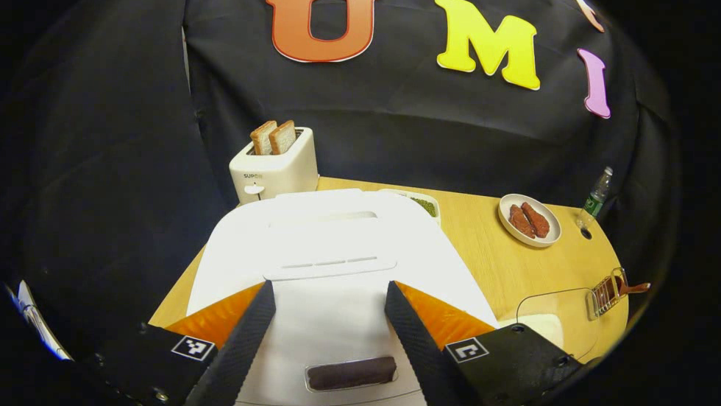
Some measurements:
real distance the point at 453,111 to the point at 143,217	94.2 centimetres
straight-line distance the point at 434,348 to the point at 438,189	68.8 centimetres
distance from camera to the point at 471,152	63.6 centimetres
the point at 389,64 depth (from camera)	49.7 centimetres
